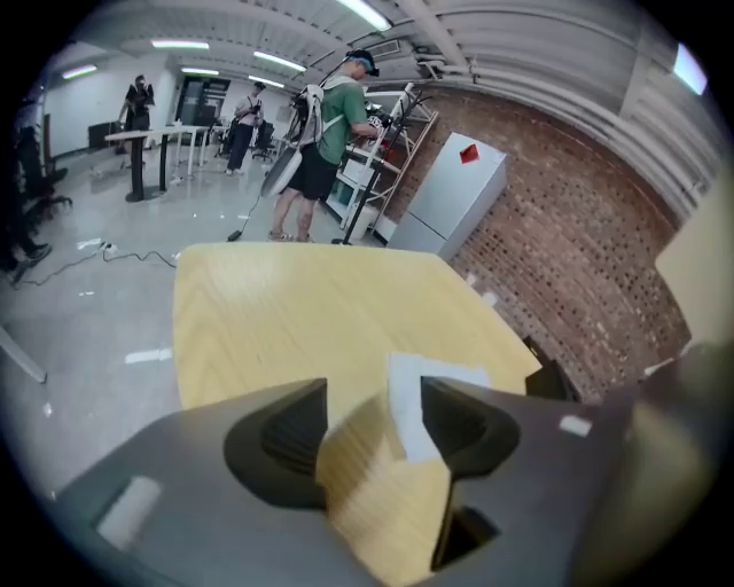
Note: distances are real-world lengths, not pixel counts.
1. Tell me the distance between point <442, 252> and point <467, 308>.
Straight line: 1.32 metres.
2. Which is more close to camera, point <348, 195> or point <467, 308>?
Closer: point <467, 308>
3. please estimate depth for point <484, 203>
Roughly 1.31 metres from the viewpoint.
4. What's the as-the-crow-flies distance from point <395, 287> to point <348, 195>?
That's roughly 2.80 metres.
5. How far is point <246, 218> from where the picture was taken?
Point <246, 218> sits about 1.58 metres away.
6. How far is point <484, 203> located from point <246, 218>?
Best guess: 2.44 metres.
